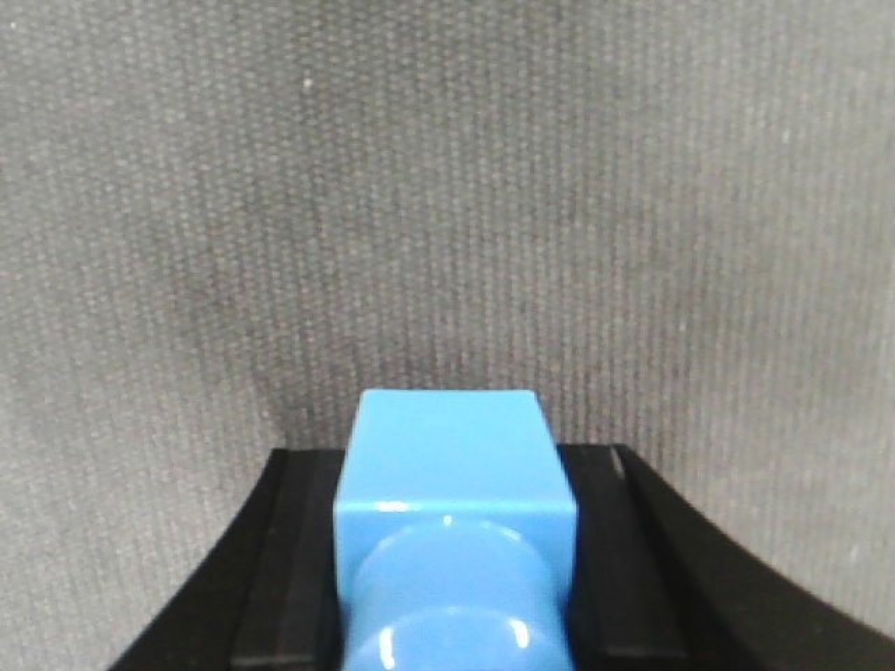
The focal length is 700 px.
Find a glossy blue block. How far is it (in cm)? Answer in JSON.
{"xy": [455, 513], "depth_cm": 8.1}
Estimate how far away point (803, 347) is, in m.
0.132
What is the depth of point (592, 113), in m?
0.120
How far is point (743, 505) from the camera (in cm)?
14.2
